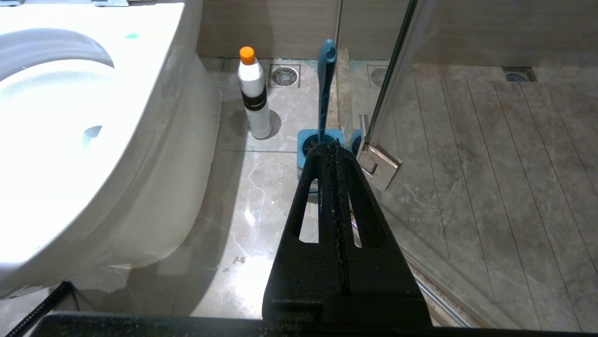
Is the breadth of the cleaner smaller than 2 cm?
no
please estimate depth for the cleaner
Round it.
In this image, the depth of the cleaner is roughly 64 cm.
